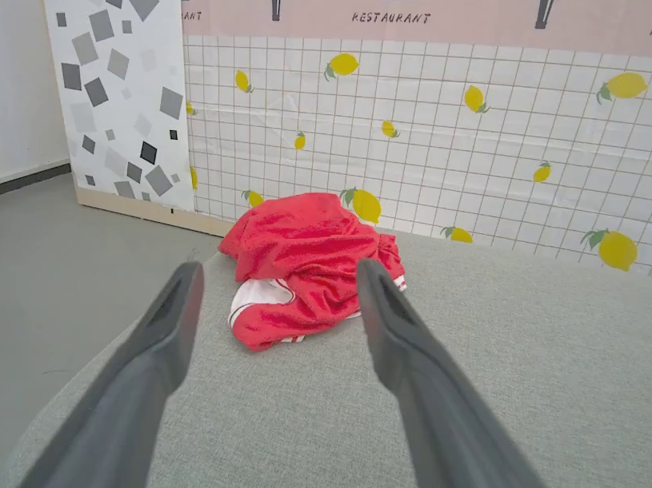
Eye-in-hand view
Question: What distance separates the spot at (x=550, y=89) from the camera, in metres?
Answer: Somewhere near 0.889 metres.

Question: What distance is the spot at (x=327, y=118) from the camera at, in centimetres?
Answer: Approximately 102.9 centimetres.

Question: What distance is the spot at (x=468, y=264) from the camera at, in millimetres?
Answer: It's 493 millimetres away.

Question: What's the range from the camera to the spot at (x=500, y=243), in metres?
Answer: I'd estimate 1.042 metres.

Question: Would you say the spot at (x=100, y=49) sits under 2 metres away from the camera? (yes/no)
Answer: yes

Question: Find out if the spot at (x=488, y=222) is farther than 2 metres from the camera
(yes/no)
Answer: no

